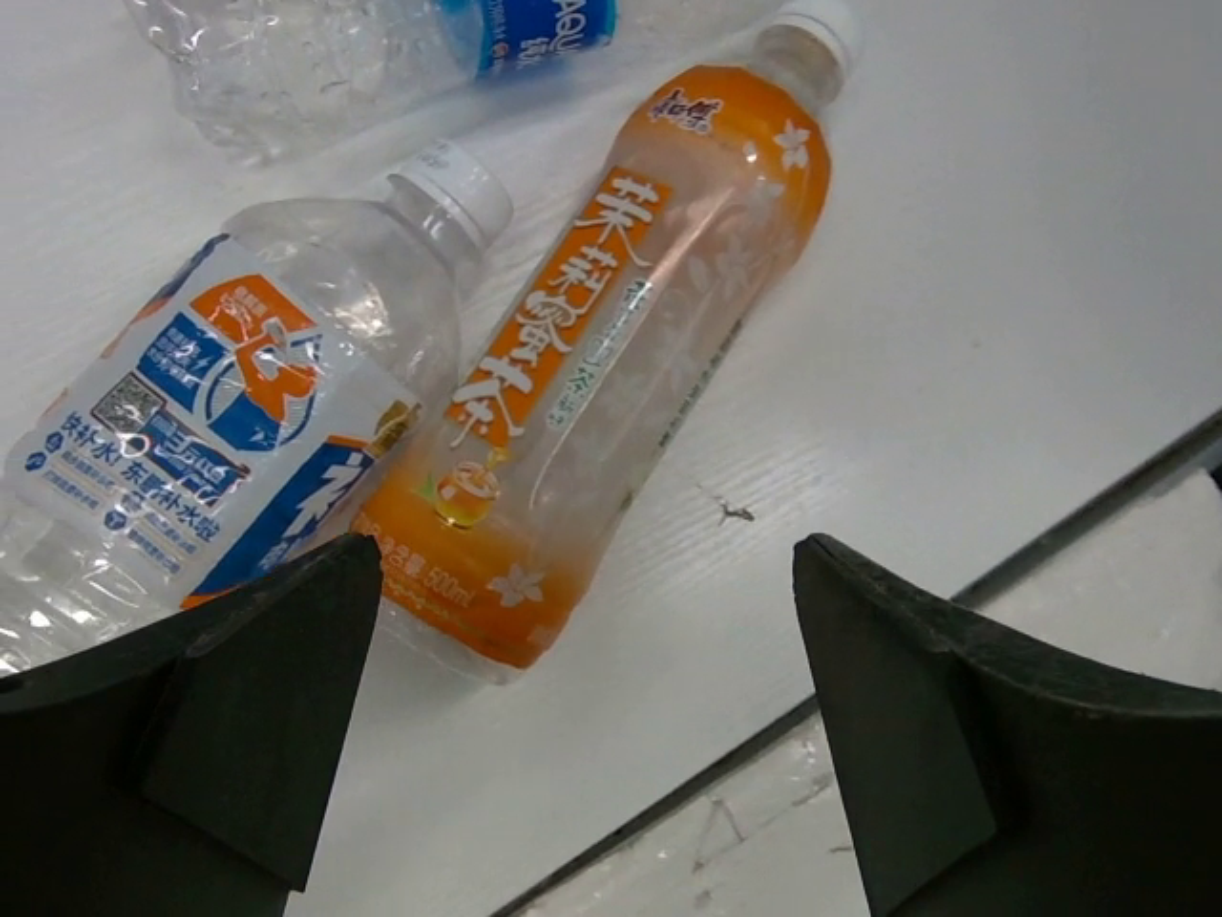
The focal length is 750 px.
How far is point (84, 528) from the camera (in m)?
0.158
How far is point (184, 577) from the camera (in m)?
0.163
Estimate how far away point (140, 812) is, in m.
0.076
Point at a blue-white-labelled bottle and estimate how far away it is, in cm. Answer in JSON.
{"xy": [277, 77], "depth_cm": 20.6}
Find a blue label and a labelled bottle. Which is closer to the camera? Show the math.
Blue label: at (527, 33), depth ≈ 20.3 cm
Labelled bottle: at (493, 516), depth ≈ 17.9 cm
Compare the depths: 17.9 < 20.3
Closer: labelled bottle
